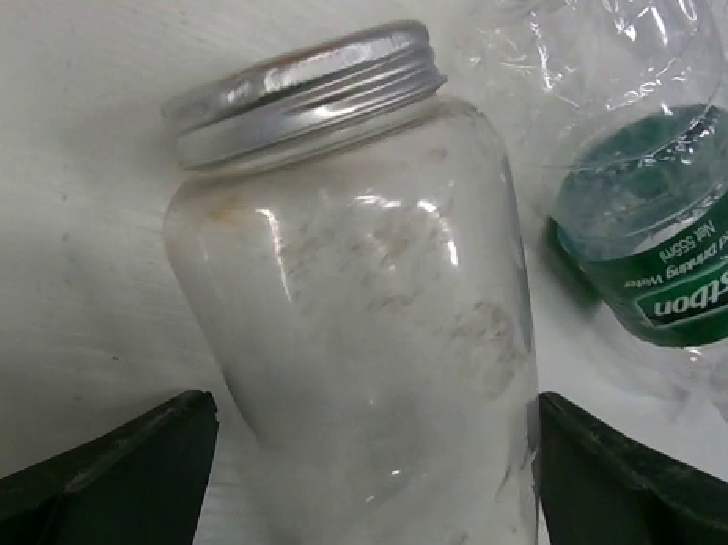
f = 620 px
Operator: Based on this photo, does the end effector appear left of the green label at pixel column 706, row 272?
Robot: yes
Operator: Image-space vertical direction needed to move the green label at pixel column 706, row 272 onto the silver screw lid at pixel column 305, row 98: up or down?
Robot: up
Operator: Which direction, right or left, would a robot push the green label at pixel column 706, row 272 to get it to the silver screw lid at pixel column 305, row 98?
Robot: left
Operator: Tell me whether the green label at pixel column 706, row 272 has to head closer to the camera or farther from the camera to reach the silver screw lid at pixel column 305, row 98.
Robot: closer
